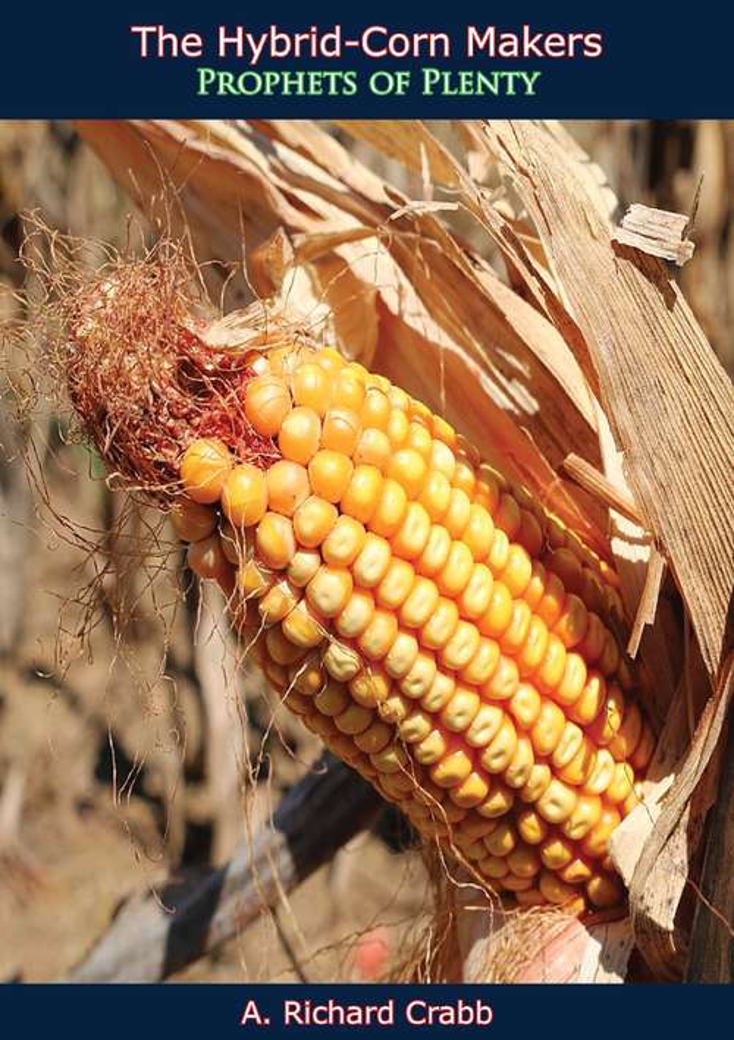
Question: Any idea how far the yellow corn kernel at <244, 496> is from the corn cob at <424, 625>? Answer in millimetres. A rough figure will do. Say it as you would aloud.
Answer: Thirty-eight millimetres.

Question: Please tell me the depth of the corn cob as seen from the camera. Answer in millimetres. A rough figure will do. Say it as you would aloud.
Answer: Two hundred ninety-four millimetres.

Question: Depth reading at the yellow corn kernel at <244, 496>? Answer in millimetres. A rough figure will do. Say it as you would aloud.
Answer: Two hundred eighty-one millimetres.

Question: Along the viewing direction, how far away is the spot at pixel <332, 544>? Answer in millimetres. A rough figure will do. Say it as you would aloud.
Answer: Two hundred eighty-five millimetres.

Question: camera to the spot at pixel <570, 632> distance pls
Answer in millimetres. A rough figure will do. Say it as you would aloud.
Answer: Three hundred thirteen millimetres.

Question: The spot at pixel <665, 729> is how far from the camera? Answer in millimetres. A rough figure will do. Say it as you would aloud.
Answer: Three hundred twenty-three millimetres.

